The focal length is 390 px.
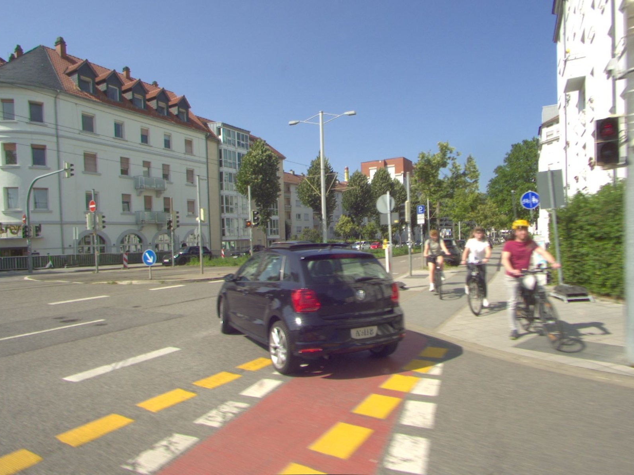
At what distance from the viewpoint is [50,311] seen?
872cm

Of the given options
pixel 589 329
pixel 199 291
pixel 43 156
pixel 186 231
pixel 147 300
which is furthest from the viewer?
pixel 186 231

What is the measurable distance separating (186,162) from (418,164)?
32012mm

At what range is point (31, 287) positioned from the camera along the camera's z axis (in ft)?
41.7

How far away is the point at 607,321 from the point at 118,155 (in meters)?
40.0

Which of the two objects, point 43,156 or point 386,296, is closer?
point 386,296

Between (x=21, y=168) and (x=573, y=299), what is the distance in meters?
38.1

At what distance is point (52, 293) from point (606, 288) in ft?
47.1

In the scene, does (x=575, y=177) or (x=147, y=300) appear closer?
(x=147, y=300)

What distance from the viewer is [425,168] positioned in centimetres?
2023

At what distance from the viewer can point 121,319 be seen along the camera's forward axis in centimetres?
775

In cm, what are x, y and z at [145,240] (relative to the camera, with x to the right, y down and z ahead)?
(-1748, 32, 3970)

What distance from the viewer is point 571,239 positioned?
32.5 ft

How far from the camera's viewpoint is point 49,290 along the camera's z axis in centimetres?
1194

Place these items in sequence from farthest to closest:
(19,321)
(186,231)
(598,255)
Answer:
(186,231), (598,255), (19,321)

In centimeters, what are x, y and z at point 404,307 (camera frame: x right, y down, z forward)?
(109, 84, 483)

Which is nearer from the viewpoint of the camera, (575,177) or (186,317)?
(186,317)

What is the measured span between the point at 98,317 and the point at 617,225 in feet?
35.9

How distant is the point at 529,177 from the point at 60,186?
75888 mm

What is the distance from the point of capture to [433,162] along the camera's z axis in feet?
64.3

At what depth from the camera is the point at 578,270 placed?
9.55 m

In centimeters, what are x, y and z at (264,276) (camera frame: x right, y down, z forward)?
(-71, 52, 530)

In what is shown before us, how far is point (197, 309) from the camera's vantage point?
29.7 ft
